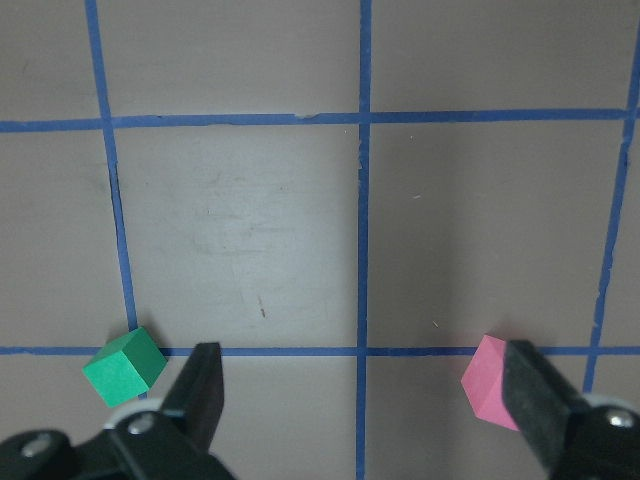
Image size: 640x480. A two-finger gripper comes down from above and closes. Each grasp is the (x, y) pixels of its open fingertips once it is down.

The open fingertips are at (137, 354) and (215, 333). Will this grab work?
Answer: No

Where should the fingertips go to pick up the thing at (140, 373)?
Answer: [[90, 353], [167, 376]]

